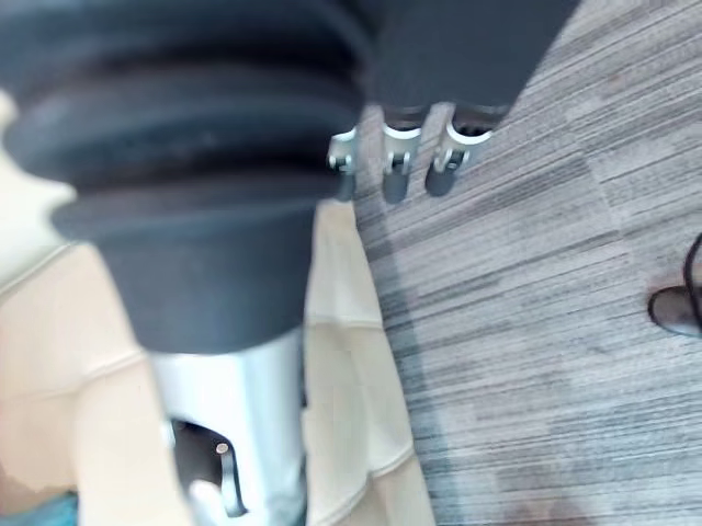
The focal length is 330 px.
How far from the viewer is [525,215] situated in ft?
1.762

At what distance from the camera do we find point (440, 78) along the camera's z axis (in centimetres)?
7.9

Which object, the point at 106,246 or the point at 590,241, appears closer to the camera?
the point at 106,246

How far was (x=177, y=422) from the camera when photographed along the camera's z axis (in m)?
0.083

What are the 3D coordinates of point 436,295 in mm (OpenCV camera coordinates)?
(171, 35, 601)

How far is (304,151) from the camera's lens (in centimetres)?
6.2

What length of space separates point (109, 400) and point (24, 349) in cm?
28.2

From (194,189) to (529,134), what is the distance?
2.071ft

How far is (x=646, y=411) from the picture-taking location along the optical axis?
0.447 m

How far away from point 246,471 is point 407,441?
1.486 feet

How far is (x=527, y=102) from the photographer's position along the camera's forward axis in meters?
0.548

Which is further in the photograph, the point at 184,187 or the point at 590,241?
the point at 590,241

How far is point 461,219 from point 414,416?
367 millimetres

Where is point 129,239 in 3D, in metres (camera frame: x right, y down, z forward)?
(-0.038, -0.007, 0.059)

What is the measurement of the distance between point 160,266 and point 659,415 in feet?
2.065

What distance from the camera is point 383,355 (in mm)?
507

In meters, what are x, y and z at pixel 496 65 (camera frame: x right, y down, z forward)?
(0.035, -0.048, 0.075)

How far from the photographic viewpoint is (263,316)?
75mm

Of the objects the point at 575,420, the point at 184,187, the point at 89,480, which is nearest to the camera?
the point at 184,187

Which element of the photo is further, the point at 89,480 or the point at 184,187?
the point at 89,480

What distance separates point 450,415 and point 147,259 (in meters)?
0.609

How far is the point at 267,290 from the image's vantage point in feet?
0.234

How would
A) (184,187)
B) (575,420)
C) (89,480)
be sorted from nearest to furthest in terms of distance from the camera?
(184,187), (89,480), (575,420)
